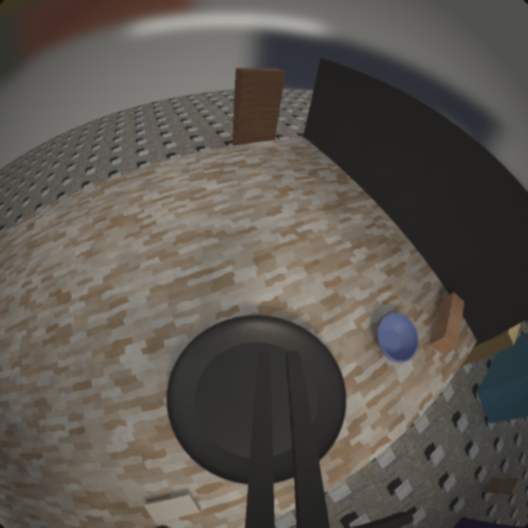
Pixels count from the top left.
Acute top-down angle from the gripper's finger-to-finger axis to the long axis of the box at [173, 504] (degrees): 28 degrees
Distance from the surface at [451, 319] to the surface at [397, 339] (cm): 13.7 cm
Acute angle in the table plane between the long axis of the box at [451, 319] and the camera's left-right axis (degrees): 51 degrees
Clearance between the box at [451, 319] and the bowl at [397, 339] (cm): 6.0 cm
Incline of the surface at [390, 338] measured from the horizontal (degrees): 0 degrees
